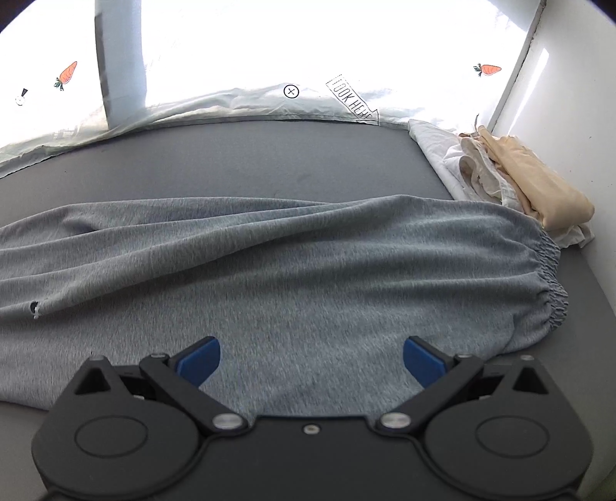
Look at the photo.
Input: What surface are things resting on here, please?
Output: A smooth dark grey tabletop
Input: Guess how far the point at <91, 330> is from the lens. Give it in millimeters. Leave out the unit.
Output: 194
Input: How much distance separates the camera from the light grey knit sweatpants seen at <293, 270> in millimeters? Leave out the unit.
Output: 256
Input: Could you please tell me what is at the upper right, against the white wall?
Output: A pile of folded fabric
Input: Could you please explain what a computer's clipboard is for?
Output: It temporarily holds text, images or files that you have copied or cut so that you can paste them elsewhere.
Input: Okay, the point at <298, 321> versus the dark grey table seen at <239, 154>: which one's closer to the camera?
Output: point at <298, 321>
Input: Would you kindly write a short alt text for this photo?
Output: A grey garment with a gathered cuff lies spread out in front of a black gripper with blue pads.
